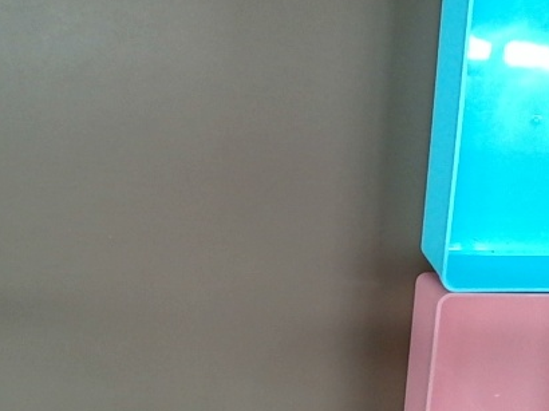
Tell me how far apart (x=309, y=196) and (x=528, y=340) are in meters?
0.32

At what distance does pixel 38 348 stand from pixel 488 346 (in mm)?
536

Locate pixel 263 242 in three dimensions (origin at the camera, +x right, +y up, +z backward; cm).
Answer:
(-1.3, -4.3, -58.2)

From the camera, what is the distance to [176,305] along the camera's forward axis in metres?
0.59

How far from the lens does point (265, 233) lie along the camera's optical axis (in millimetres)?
581

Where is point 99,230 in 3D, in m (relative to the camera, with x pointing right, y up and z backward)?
(-0.196, -0.029, -0.574)

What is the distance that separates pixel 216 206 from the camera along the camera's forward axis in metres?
0.57

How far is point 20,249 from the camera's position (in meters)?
0.57

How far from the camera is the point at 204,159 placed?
22.28 inches

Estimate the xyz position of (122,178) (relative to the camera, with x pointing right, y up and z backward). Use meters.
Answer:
(-0.167, 0.029, -0.566)

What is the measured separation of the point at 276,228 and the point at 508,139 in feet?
0.88

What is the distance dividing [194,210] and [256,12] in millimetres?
216

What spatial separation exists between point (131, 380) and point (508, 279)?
1.435 feet

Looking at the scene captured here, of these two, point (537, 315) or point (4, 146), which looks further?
point (537, 315)

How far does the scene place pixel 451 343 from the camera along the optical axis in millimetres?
607

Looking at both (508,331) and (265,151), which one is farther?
(508,331)

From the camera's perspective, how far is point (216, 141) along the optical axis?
0.56 m

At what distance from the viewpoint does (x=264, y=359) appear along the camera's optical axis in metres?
0.61

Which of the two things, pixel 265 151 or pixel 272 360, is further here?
pixel 272 360

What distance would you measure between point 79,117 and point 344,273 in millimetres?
337

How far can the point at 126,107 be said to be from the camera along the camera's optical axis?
554 millimetres
